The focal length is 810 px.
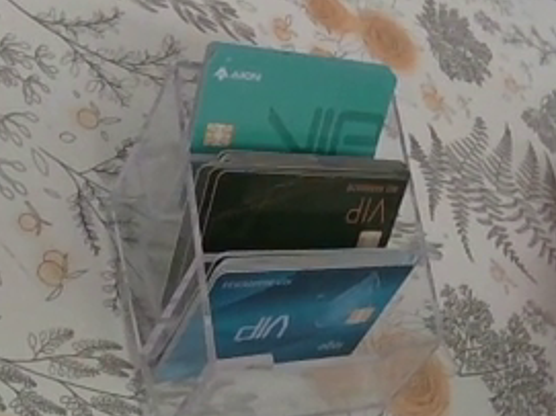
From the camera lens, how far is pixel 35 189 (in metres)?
0.291

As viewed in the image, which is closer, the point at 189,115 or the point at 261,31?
the point at 189,115

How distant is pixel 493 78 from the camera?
502 millimetres

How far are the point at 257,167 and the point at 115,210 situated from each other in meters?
0.062

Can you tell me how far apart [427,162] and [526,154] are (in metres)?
0.085

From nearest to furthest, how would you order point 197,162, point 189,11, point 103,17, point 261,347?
point 197,162 < point 261,347 < point 103,17 < point 189,11

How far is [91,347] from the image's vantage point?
10.93 inches

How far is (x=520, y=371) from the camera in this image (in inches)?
15.69

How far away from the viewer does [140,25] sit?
35.7 cm

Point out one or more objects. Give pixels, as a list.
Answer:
- clear acrylic stand (300, 396)

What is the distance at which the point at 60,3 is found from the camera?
0.336m

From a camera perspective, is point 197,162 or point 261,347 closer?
point 197,162

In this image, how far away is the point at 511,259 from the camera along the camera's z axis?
1.420 ft

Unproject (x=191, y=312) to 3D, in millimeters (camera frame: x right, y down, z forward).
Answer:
(-28, 33, 257)

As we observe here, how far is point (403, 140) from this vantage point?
1.381ft

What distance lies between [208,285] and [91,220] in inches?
2.71

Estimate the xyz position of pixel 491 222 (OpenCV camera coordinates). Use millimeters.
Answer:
(109, 7, 437)

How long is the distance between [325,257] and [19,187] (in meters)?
0.113
